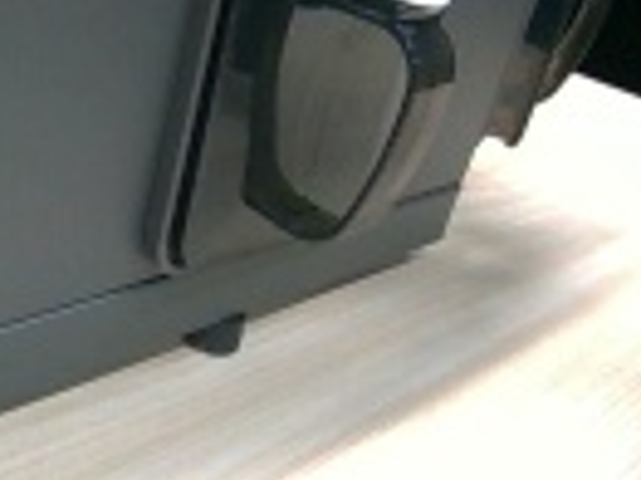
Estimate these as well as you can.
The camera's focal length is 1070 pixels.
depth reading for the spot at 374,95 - 19.7 cm
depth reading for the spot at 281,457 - 20.8 cm
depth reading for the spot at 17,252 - 17.0 cm
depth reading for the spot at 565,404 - 26.0 cm
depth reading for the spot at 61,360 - 19.5 cm
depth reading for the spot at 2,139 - 15.5 cm
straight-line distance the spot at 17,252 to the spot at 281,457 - 6.8 cm
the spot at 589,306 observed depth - 31.3 cm
